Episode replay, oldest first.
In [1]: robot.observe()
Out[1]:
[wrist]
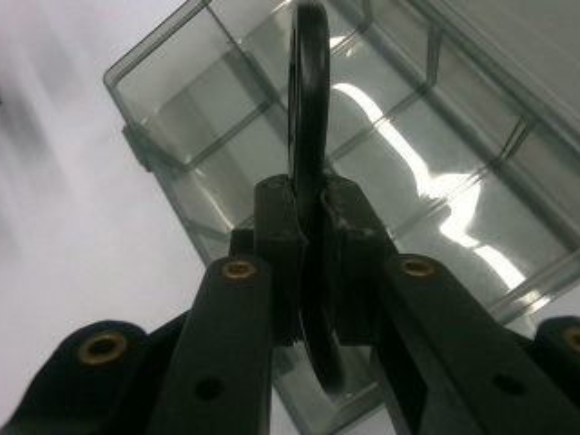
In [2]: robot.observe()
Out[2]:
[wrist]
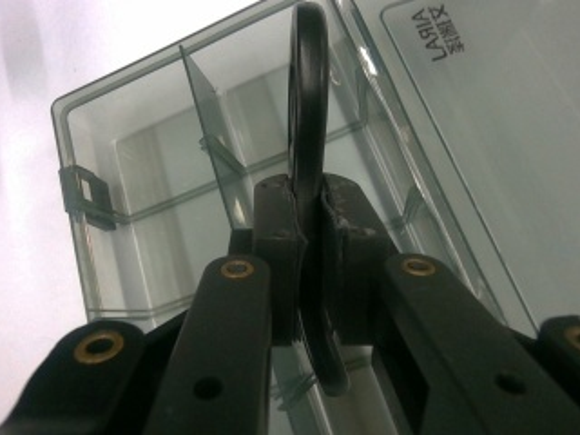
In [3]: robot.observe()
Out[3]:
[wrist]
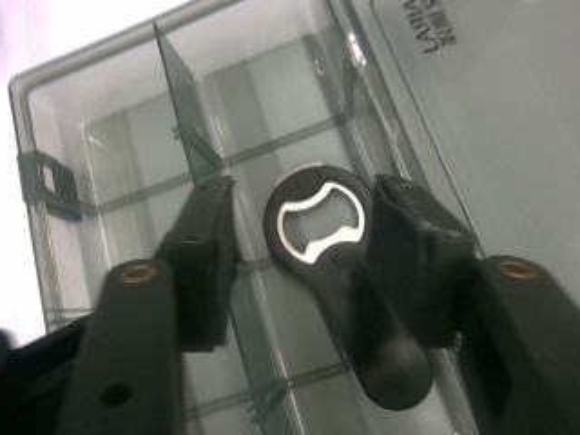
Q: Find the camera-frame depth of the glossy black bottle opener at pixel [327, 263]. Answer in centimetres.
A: 15.2 centimetres
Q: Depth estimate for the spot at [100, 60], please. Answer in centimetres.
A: 15.7 centimetres
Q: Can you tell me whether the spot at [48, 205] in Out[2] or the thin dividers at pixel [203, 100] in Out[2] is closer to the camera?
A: the thin dividers at pixel [203, 100] in Out[2]
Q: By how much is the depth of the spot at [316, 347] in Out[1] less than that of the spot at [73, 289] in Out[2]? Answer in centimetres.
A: 10.2 centimetres
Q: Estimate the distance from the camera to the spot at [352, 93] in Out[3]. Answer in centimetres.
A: 16.8 centimetres
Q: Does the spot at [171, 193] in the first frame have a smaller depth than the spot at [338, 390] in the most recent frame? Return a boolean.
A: false
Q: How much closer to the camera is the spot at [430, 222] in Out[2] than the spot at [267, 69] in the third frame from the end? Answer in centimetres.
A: 5.2 centimetres
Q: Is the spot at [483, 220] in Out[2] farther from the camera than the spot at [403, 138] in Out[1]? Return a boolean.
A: false
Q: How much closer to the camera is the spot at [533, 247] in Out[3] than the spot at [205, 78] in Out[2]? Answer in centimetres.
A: 3.7 centimetres
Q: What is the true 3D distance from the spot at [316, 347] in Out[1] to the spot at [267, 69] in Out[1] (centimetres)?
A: 16.9 centimetres
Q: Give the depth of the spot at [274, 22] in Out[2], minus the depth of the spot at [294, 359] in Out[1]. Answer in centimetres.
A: 2.9 centimetres
